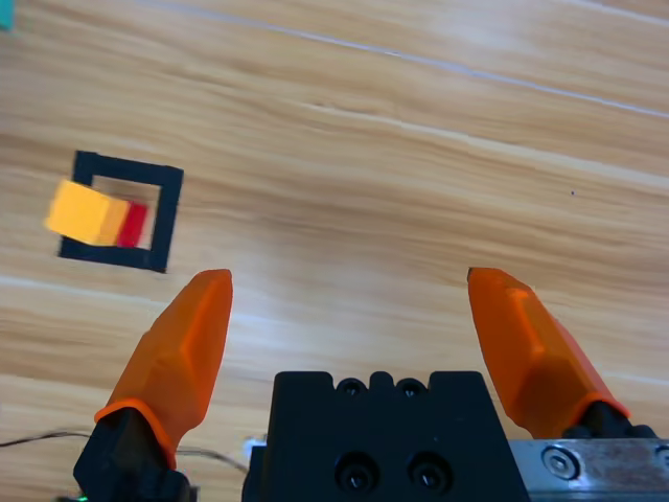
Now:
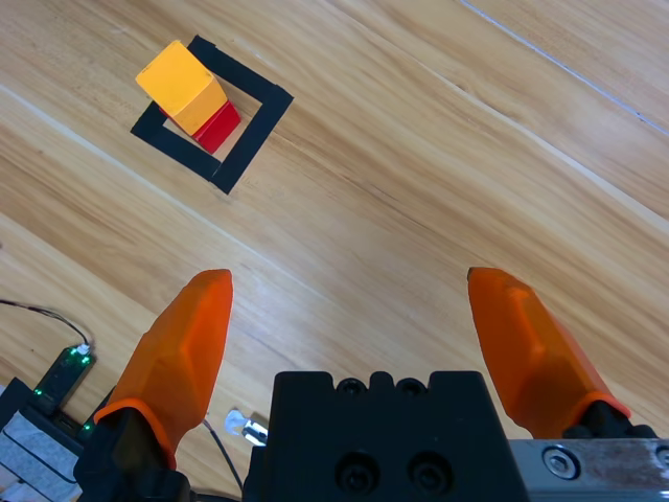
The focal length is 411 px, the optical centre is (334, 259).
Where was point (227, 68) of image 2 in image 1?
[115, 168]
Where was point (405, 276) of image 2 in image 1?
[337, 277]
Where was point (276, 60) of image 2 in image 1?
[155, 144]
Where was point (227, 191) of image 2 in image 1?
[163, 271]
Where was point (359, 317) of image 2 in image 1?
[314, 325]
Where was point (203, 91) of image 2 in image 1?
[105, 213]
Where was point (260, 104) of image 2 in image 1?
[158, 187]
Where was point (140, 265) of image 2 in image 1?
[119, 361]
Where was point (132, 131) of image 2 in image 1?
[59, 255]
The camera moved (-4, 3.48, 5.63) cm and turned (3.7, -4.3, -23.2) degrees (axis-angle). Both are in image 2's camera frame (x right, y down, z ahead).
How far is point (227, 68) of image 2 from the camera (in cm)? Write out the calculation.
Match in image 1: (115, 168)
Lens distortion: small
Without the rotation = (115, 168) rotated by (-3.7, 4.3, 23.2) degrees = (201, 129)
Disparity in y = 129 - 68 = 61 px
Pixels from centre = 129 - 259 = -130 px
Depth = (focal length × move down - pixels from centre × move ahead) / disparity = (411 × 3.48 - (-130) × 5.63) / 61 = (1430.28 - (-731.9)) / 61 = 2162.18 / 61 = 35.4 cm
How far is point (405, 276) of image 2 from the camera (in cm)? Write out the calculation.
Match in image 1: (337, 277)
Lens distortion: small
Without the rotation = (337, 277) rotated by (-3.7, 4.3, 23.2) degrees = (354, 309)
Disparity in x = 354 - 405 = -51 px
Pixels from centre = 354 - 334 = 20 px
Depth = (focal length × move right - pixels from centre × move ahead) / disparity = (411 × (-4) - 20 × 5.63) / (-51) = (-1644 - 112.6) / (-51) = -1756.6 / (-51) = 34.4 cm
